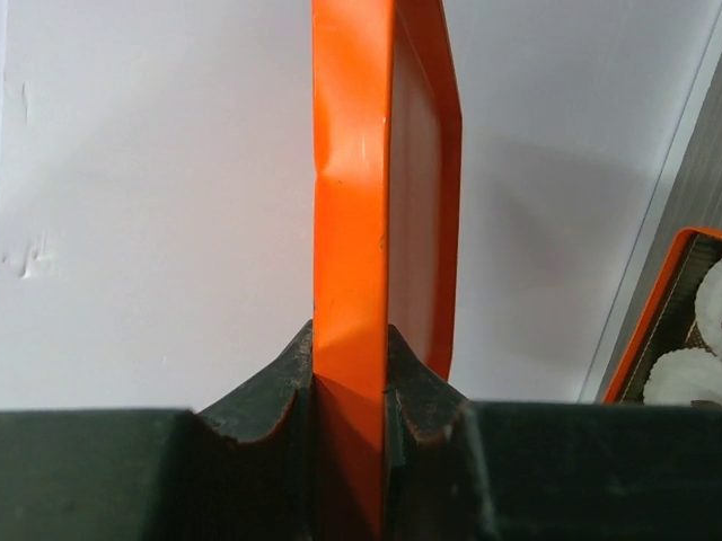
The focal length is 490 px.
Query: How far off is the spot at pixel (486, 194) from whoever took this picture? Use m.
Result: 0.462 metres.
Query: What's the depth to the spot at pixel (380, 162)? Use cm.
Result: 9.4 centimetres.
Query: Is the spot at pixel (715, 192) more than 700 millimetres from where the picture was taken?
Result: No.
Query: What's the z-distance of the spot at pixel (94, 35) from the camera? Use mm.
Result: 357 millimetres.
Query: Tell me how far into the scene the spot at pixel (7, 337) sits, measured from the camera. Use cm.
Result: 39.9 centimetres.
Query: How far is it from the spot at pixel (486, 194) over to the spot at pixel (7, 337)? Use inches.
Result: 17.2 inches.
